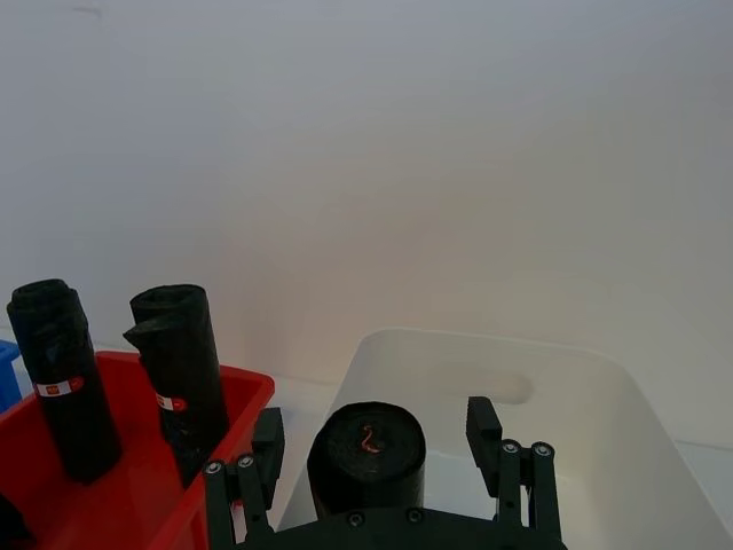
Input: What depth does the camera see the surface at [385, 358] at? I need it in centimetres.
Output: around 35.8 cm
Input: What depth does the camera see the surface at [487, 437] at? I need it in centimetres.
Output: around 15.0 cm
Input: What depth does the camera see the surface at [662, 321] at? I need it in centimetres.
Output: around 37.3 cm
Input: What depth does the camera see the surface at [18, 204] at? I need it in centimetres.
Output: around 48.4 cm
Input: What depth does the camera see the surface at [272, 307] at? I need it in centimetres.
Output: around 46.1 cm
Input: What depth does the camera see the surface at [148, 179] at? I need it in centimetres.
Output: around 43.6 cm
